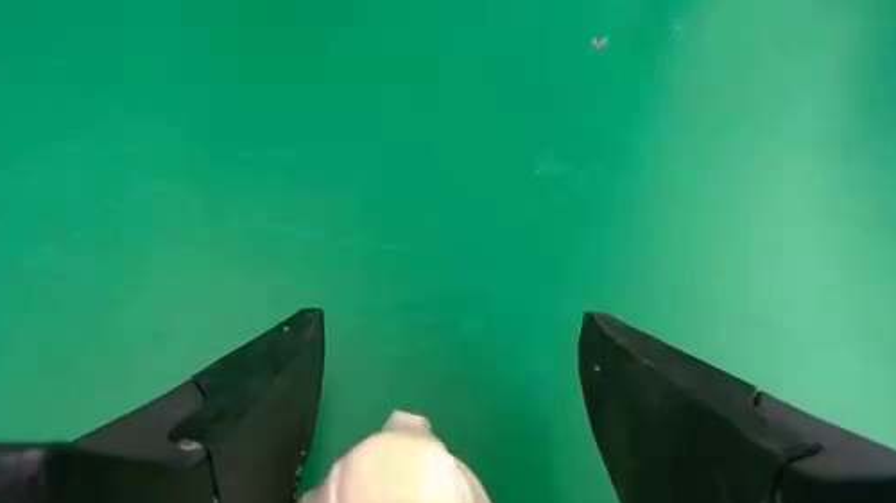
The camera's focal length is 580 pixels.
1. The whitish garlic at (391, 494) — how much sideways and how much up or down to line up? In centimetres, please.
0.9 cm to the left; 1.2 cm down.
